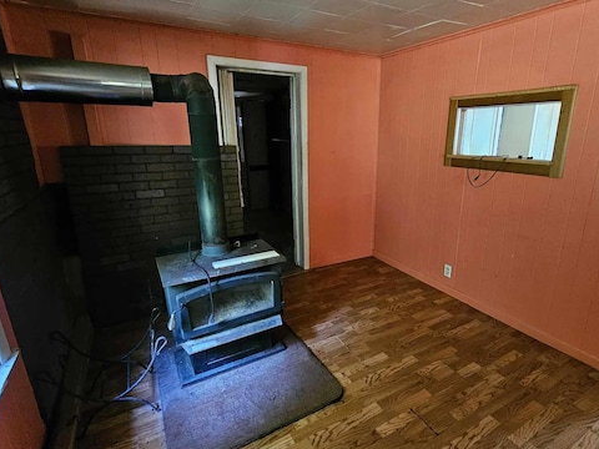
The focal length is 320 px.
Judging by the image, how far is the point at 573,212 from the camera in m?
1.84

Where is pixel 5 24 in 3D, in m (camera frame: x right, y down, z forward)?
(-1.69, -1.16, 2.04)

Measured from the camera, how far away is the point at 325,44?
2.80 metres

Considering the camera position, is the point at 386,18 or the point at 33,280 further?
the point at 386,18

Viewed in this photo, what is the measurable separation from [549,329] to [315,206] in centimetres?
220

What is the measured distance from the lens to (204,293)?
5.98 feet

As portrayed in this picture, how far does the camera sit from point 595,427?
1.46m

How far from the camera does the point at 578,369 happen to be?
182 cm

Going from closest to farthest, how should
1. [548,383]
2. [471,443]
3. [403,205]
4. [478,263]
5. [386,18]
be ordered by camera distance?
[471,443]
[548,383]
[386,18]
[478,263]
[403,205]

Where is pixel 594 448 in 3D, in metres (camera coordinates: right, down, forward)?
(1.38, 1.05, 1.36)

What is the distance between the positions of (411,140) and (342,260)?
149 centimetres

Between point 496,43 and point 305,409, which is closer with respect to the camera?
point 305,409

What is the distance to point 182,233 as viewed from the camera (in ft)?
8.96

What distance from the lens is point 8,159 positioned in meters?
1.73

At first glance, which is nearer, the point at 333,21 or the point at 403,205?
the point at 333,21

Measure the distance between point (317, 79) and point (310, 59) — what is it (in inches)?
7.0

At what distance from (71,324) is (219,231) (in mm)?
1232

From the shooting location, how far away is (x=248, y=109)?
5467 millimetres

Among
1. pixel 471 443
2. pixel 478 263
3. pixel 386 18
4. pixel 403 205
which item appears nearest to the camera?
pixel 471 443

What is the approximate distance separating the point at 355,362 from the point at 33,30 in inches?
113

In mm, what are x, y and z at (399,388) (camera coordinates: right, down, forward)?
(589, 948, 1799)

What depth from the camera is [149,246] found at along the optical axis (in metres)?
2.63

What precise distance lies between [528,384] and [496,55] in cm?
218
